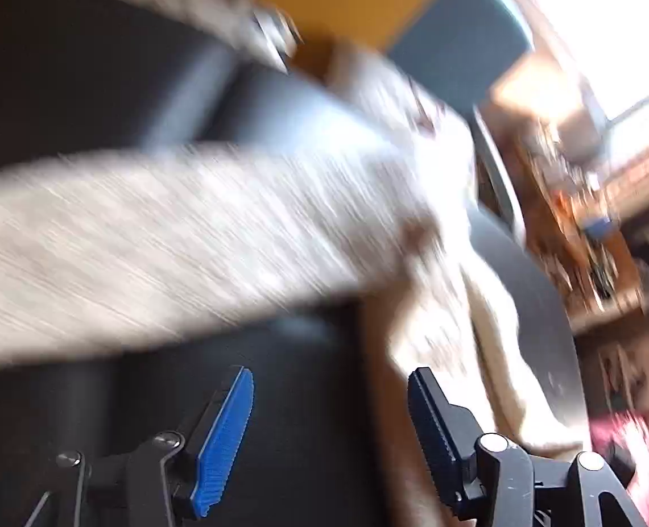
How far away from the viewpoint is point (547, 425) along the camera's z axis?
1.054ft

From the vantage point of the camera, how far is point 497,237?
1.887 ft

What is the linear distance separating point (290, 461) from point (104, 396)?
113mm

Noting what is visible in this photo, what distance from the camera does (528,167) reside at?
3.883 ft

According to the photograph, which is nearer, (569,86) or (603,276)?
(569,86)

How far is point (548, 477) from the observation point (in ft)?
0.200

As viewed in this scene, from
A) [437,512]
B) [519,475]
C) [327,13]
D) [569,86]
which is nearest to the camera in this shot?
[519,475]

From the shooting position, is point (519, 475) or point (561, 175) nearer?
point (519, 475)

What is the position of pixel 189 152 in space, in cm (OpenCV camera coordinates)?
(-10.2, -8.5, 24.2)

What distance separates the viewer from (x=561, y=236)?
1060 mm

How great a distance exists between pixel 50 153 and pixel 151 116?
88 millimetres

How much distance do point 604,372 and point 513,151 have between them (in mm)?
2102

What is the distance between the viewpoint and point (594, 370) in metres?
2.155

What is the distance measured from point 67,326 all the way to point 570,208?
5.559ft

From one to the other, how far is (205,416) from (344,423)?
6.17 inches

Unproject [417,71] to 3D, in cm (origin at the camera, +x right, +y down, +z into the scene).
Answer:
(26.2, -54.8, 86.4)

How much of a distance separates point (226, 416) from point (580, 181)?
163.3 cm

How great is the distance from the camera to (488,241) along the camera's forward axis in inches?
21.02

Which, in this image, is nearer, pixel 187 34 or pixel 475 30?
pixel 187 34

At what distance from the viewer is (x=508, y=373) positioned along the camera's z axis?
0.316 m

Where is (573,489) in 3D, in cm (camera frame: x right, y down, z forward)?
(5.8, 5.2, 5.3)

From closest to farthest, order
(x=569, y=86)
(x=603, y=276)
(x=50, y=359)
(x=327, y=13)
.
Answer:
(x=50, y=359) → (x=327, y=13) → (x=569, y=86) → (x=603, y=276)

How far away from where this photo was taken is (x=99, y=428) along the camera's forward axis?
136 mm
